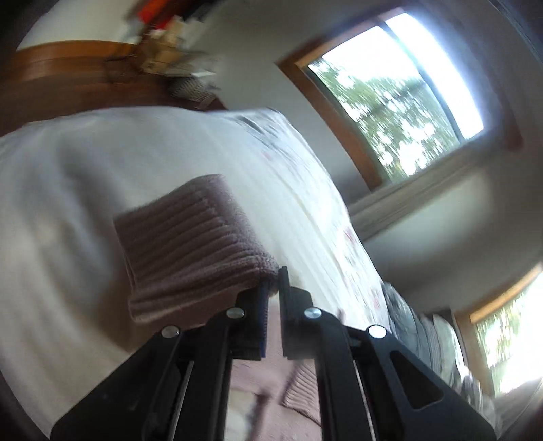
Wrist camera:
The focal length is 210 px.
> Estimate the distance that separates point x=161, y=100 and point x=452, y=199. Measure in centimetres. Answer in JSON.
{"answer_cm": 259}
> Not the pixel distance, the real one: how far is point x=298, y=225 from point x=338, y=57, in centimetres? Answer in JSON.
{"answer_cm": 175}
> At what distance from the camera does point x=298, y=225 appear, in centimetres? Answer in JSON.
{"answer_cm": 51}
